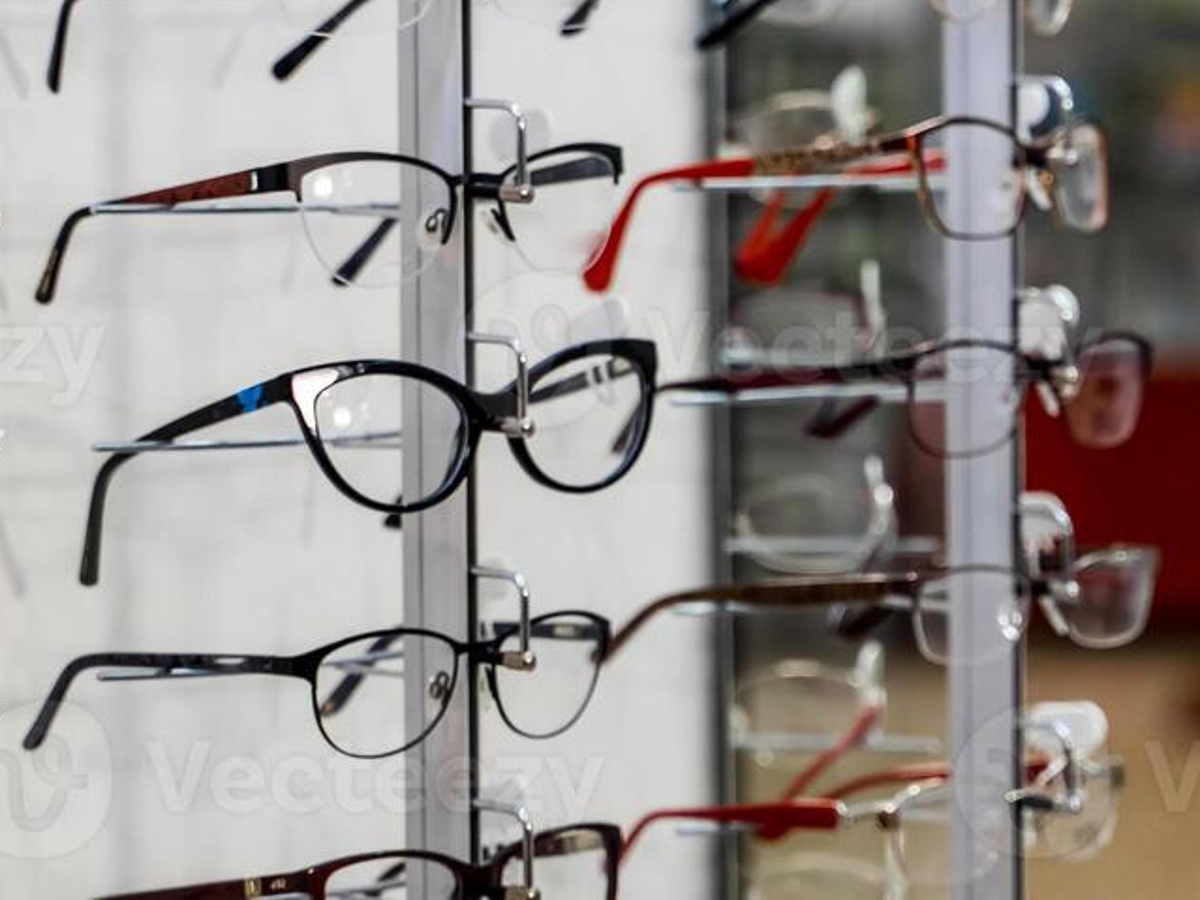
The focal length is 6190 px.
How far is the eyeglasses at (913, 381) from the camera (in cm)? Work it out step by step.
Opposite edges: (661, 396), (1152, 368)
Physical size ~ 18.8 cm
Size in pixels = sqrt((1152 - 661)**2 + (396 - 368)**2) = 492 px
Distance from the camera = focal length * physical size / size in pixels = 6190 * 18.8 / 492 = 236.5 cm
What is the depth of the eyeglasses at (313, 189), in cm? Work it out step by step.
Opposite edges: (57, 234), (613, 204)
Physical size ~ 20.5 cm
Size in pixels = sqrt((613 - 57)**2 + (234 - 204)**2) = 557 px
Distance from the camera = focal length * physical size / size in pixels = 6190 * 20.5 / 557 = 227.8 cm
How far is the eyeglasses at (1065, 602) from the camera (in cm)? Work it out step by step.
Opposite edges: (610, 636), (1154, 594)
Physical size ~ 21.0 cm
Size in pixels = sqrt((1154 - 610)**2 + (636 - 594)**2) = 546 px
Distance from the camera = focal length * physical size / size in pixels = 6190 * 21.0 / 546 = 238.1 cm
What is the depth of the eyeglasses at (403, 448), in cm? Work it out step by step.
Opposite edges: (89, 495), (656, 391)
Physical size ~ 21.2 cm
Size in pixels = sqrt((656 - 89)**2 + (495 - 391)**2) = 576 px
Distance from the camera = focal length * physical size / size in pixels = 6190 * 21.2 / 576 = 227.8 cm
